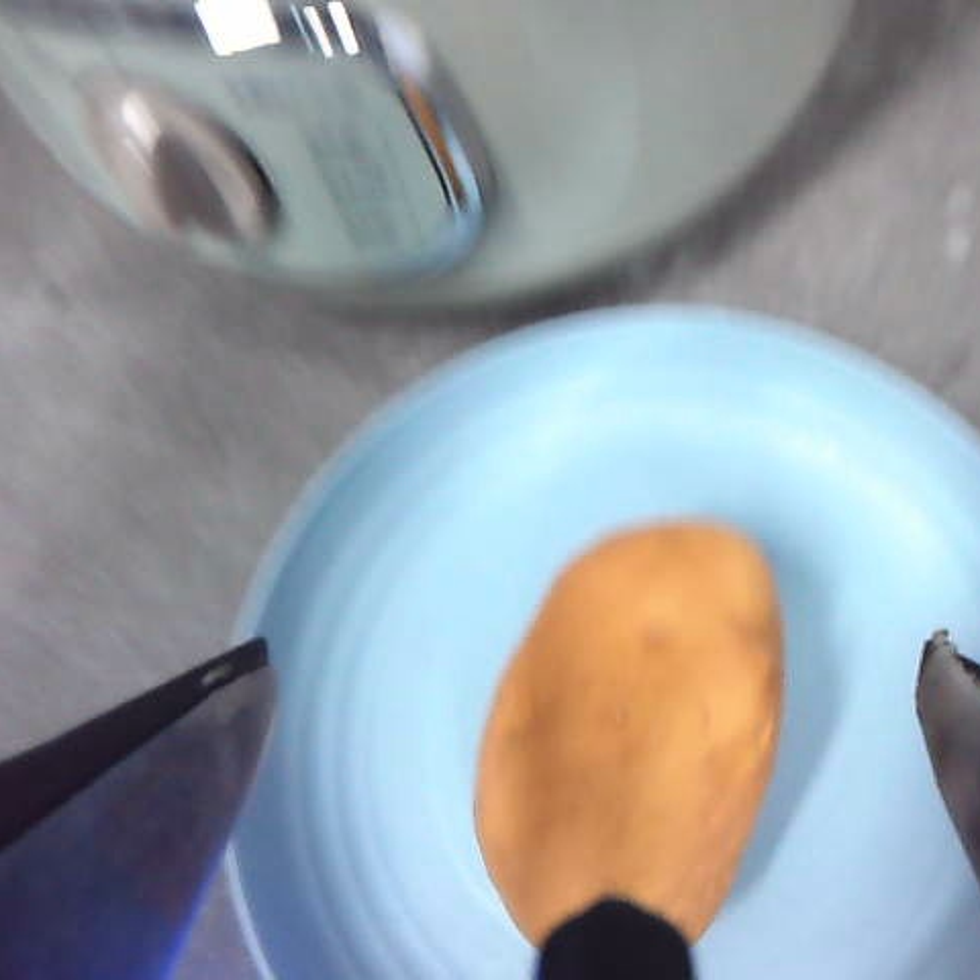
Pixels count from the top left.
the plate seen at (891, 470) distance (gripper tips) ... 0.13 metres
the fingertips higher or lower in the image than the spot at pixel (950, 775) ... higher
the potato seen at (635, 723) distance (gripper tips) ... 0.04 metres
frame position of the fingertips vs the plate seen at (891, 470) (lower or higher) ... lower
